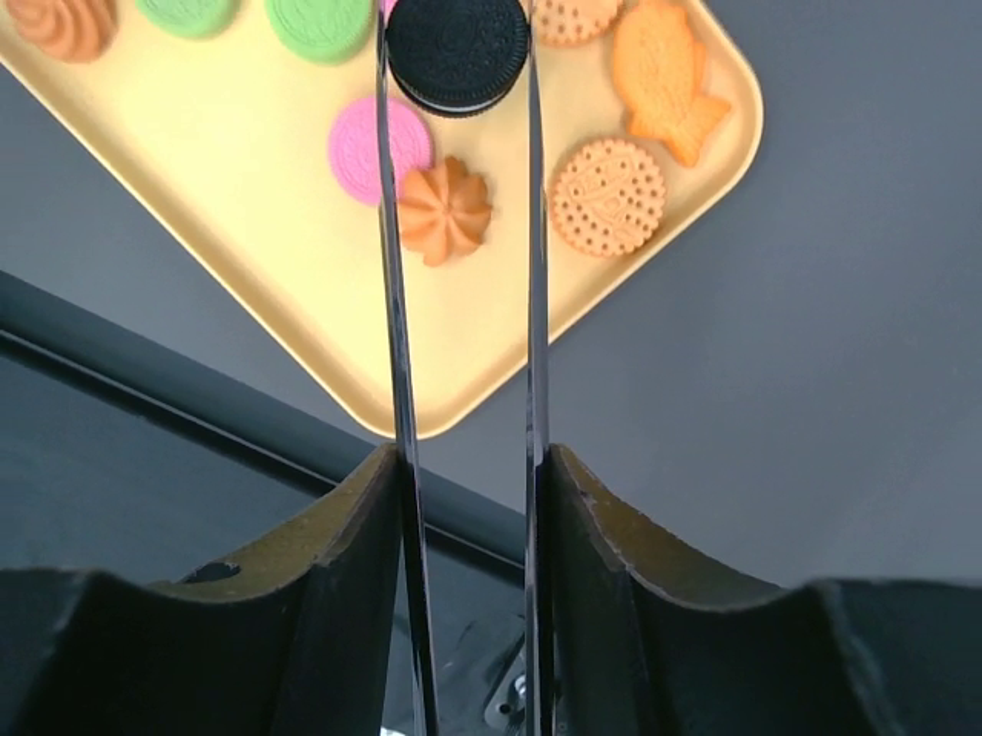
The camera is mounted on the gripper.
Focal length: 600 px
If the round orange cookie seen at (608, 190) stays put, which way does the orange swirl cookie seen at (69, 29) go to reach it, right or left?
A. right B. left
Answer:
A
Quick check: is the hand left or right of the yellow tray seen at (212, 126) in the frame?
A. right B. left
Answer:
A
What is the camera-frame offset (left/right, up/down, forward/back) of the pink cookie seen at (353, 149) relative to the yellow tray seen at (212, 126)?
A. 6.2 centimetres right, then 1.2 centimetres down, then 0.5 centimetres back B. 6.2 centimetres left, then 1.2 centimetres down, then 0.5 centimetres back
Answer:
A
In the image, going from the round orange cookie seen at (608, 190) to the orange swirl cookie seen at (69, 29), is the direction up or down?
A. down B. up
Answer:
B
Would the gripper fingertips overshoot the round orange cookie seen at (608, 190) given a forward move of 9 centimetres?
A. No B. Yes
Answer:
A
